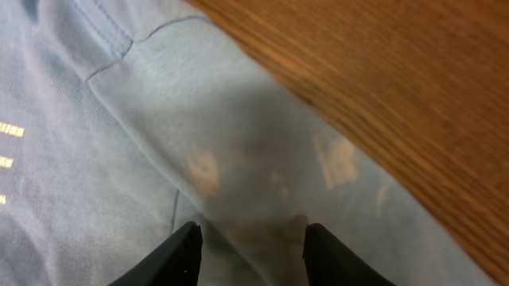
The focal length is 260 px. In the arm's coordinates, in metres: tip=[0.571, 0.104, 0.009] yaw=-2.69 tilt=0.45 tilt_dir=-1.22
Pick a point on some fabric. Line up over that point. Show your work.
Fabric: pixel (169, 138)
Going straight down, the gripper lands at: (250, 226)
Offset right in the picture ~ -0.034 m
Offset up in the picture ~ 0.036 m
Picture right, in the arm's axes = (cos(yaw), sin(yaw)) = (cos(-2.69), sin(-2.69)) = (-0.900, -0.436)
Picture up, in the arm's axes = (-sin(yaw), cos(yaw)) = (0.436, -0.900)
Move = offset right * picture right + offset up * picture up = -0.034 * (-0.900, -0.436) + 0.036 * (0.436, -0.900) = (0.046, -0.018) m
Goal = tip + move = (0.571, 0.104) + (0.046, -0.018) = (0.617, 0.086) m
Distance to move = sqrt(0.046**2 + (-0.018)**2) = 0.049 m
Lined up already (within 0.02 m)? 0.049 >= 0.02, so no
